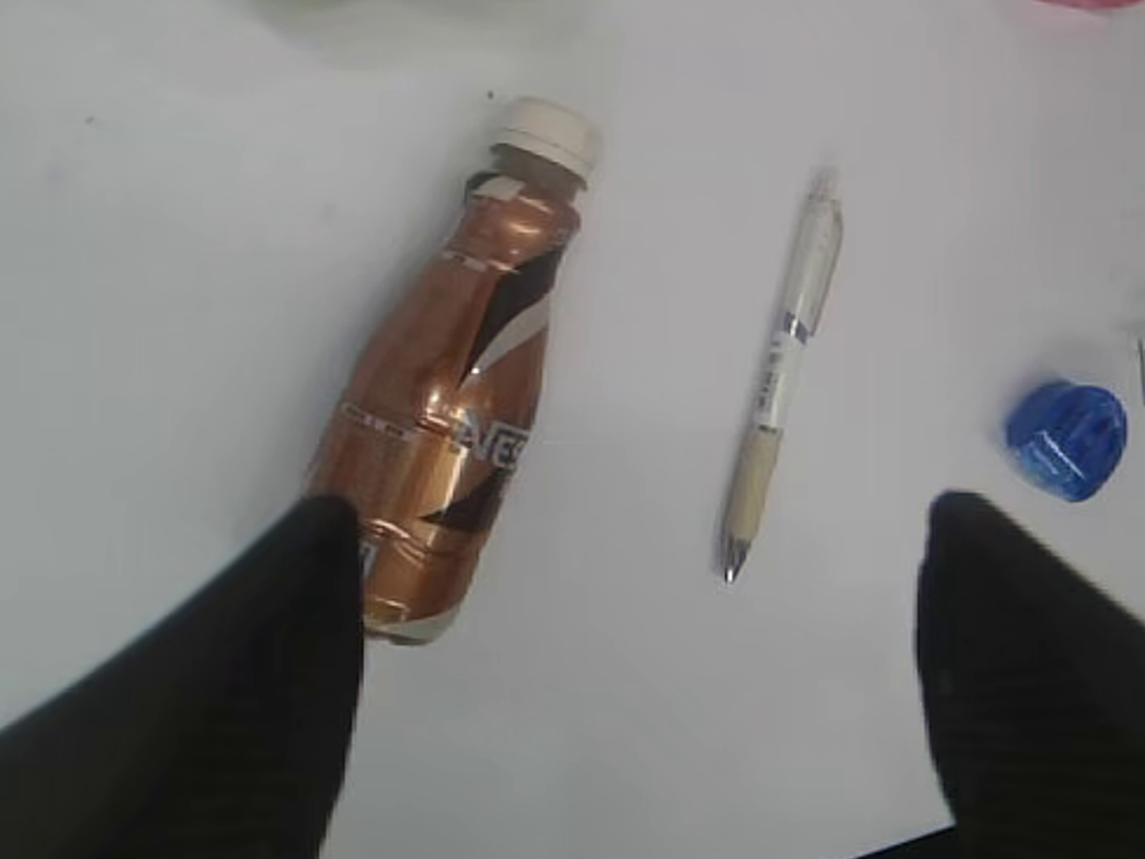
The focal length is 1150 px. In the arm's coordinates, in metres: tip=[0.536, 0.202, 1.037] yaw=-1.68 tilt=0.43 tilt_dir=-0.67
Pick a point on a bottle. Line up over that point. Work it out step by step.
Bottle: at (428, 430)
Where the gripper would land: (452, 381)
Gap right in the image ≈ -0.007 m
Gap up in the image ≈ -0.014 m
Image right, in the arm's axes = (cos(yaw), sin(yaw)) = (cos(-1.68), sin(-1.68)) = (-0.109, -0.994)
Image up, in the arm's axes = (-sin(yaw), cos(yaw)) = (0.994, -0.109)
Move = gap right × image right + gap up × image up = -0.007 × (-0.109, -0.994) + (-0.014) × (0.994, -0.109) = (-0.013, 0.008) m
New position = tip + move = (0.536, 0.202) + (-0.013, 0.008) = (0.523, 0.210) m
Length of the move = √((-0.013)² + 0.008²) = 0.015 m
Lined up before moving (within 0.02 m)? 0.015 < 0.02, so yes
